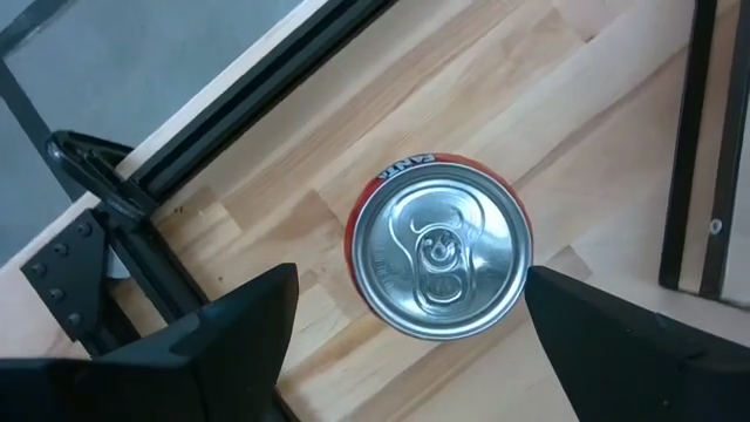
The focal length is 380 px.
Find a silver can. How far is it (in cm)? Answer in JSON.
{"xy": [438, 246], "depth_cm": 11.6}
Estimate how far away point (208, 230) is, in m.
0.253
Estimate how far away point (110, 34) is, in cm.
120.7
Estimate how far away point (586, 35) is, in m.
0.227
